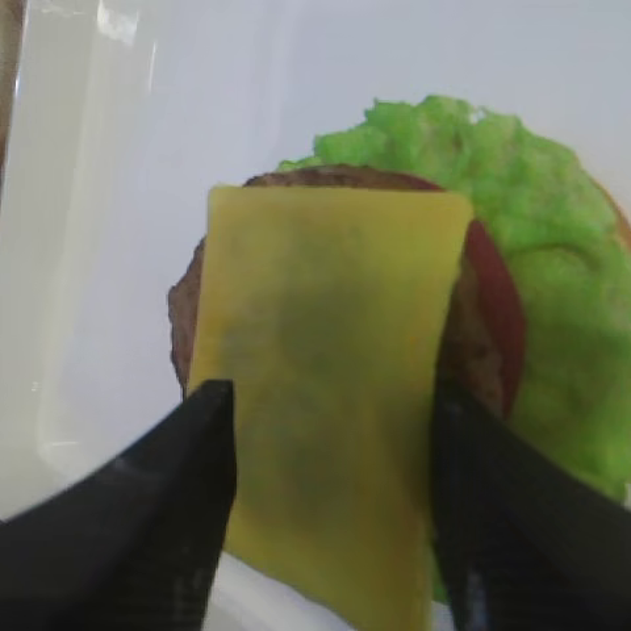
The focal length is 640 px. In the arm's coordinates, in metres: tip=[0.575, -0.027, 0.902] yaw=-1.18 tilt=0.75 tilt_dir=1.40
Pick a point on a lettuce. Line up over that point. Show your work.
Lettuce: pixel (551, 316)
Going straight down, the gripper lands at: (341, 423)
Error right in the picture ≈ 0.028 m
Error up in the picture ≈ 0.021 m
Picture right, in the arm's axes = (cos(yaw), sin(yaw)) = (cos(-1.18), sin(-1.18)) = (0.381, -0.925)
Picture up, in the arm's axes = (-sin(yaw), cos(yaw)) = (0.925, 0.381)
Move = error right * picture right + error up * picture up = 0.028 * (0.381, -0.925) + 0.021 * (0.925, 0.381) = (0.030, -0.018) m
Goal = tip + move = (0.575, -0.027) + (0.030, -0.018) = (0.605, -0.045) m
Distance to move = sqrt(0.030^2 + (-0.018)^2) = 0.035 m
Lined up already (within 0.02 m)? 0.035 >= 0.02, so no
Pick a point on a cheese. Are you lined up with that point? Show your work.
Cheese: pixel (318, 395)
Going straight down, the gripper lands at: (341, 423)
Error right in the picture ≈ -0.005 m
Error up in the picture ≈ 0.005 m
Picture right, in the arm's axes = (cos(yaw), sin(yaw)) = (cos(-1.18), sin(-1.18)) = (0.381, -0.925)
Picture up, in the arm's axes = (-sin(yaw), cos(yaw)) = (0.925, 0.381)
Move = error right * picture right + error up * picture up = -0.005 * (0.381, -0.925) + 0.005 * (0.925, 0.381) = (0.003, 0.007) m
Goal = tip + move = (0.575, -0.027) + (0.003, 0.007) = (0.578, -0.020) m
Distance to move = sqrt(0.003^2 + 0.007^2) = 0.008 m
Lined up (within 0.02 m)? 0.008 < 0.02, so yes
